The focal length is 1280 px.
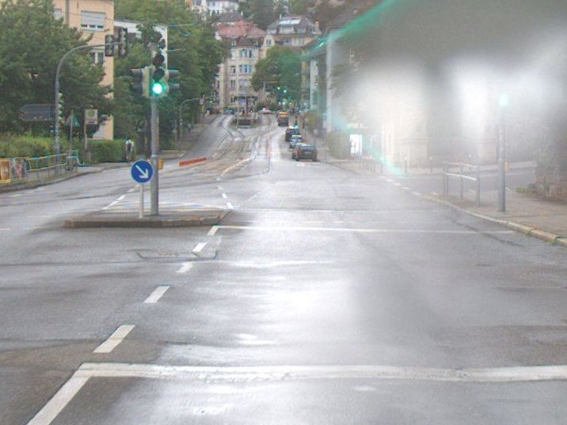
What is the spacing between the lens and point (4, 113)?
249 feet

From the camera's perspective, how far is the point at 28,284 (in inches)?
536

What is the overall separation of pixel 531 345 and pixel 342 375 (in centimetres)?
188

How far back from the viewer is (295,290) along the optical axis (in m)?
13.0

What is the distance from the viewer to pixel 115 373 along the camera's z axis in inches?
331

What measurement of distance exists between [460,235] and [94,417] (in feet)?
50.1

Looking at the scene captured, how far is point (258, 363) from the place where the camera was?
8.92 metres

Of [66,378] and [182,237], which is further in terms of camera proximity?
[182,237]

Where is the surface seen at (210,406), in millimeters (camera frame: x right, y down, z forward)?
(-410, 1045, 7313)

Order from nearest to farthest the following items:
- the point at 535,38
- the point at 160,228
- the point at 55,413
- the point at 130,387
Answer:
the point at 55,413
the point at 130,387
the point at 160,228
the point at 535,38

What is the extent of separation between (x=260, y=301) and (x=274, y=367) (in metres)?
3.68

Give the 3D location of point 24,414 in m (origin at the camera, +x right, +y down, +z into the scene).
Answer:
(-1.41, 1.05, 7.14)

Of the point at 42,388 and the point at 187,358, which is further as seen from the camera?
the point at 187,358

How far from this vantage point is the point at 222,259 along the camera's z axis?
16782 mm

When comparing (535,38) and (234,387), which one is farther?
(535,38)

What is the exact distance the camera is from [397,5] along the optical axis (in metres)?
74.5

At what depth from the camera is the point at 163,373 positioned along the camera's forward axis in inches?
327

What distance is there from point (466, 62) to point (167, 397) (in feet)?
210

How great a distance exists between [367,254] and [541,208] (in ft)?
39.8

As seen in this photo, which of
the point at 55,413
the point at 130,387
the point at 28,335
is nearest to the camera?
the point at 55,413

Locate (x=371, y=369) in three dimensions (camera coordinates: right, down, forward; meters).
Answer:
(0.58, 1.00, 8.58)

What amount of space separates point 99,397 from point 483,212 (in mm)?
21917

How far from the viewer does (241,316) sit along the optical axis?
1104 centimetres
